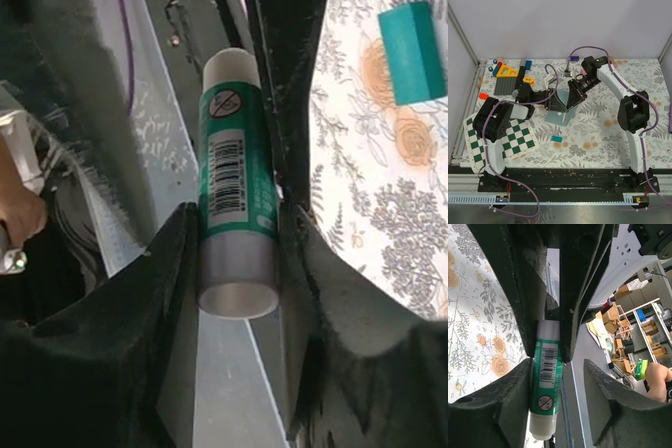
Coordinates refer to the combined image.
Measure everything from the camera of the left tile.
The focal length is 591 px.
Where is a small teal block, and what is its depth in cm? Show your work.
Position in the image: (412, 52)
Edge pixels: (401, 4), (422, 102)
Size in pixels = √((422 - 401)² + (102 - 4)²) = 100 px
Real size ≈ 5.1 cm
Distance from the camera = focal length × real size / size in pixels = 591 × 5.1 / 100 = 30.1 cm
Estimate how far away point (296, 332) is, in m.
0.110
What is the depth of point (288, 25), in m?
0.114
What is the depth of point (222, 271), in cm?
12.6
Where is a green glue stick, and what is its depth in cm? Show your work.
Position in the image: (238, 172)
Edge pixels: (201, 183), (276, 183)
Size in pixels = 276 - 201 = 75 px
Real size ≈ 1.8 cm
Distance from the camera = focal length × real size / size in pixels = 591 × 1.8 / 75 = 14.2 cm
